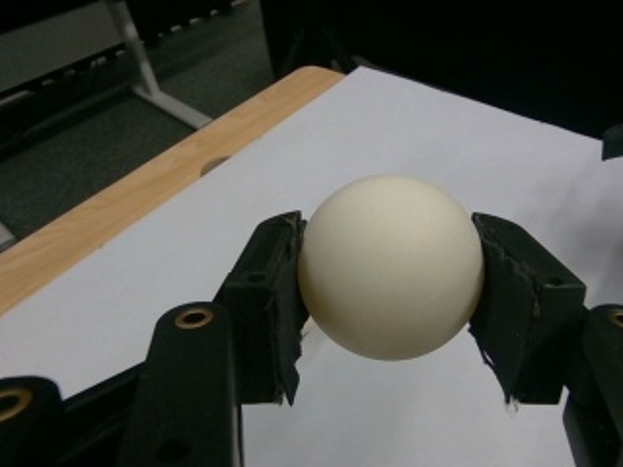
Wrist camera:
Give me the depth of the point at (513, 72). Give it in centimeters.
About 96 centimeters from the camera.
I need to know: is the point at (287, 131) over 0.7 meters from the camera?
No
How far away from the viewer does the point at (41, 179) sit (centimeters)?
The point at (41, 179) sits about 150 centimeters away.
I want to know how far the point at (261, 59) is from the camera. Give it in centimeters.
It's roughly 195 centimeters from the lens.
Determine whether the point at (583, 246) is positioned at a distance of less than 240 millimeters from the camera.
No
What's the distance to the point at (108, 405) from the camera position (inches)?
That's 3 inches.
